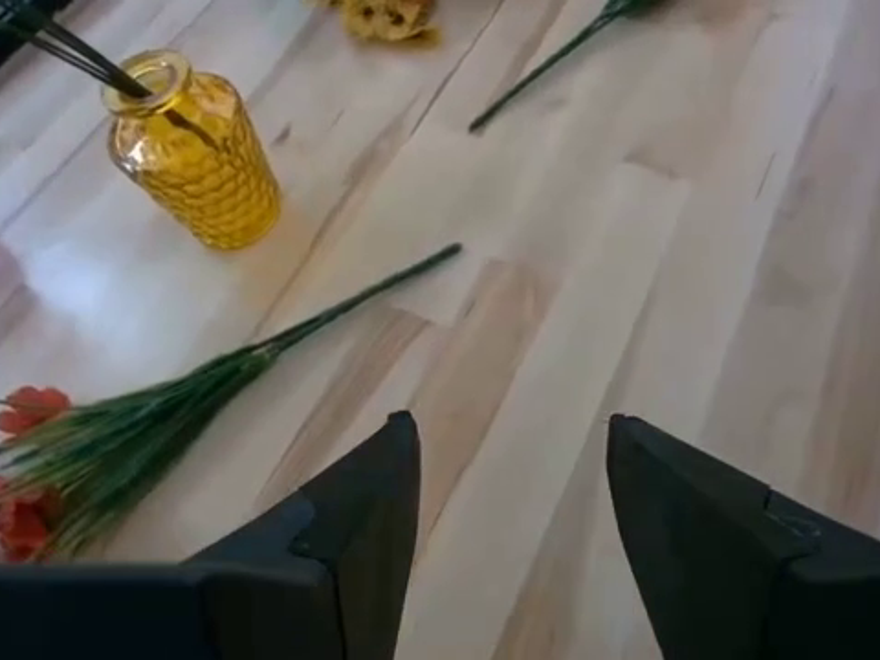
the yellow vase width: 7.0 centimeters
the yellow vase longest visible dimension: 9.8 centimeters
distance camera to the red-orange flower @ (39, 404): 30.9 centimeters
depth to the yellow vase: 29.7 centimeters
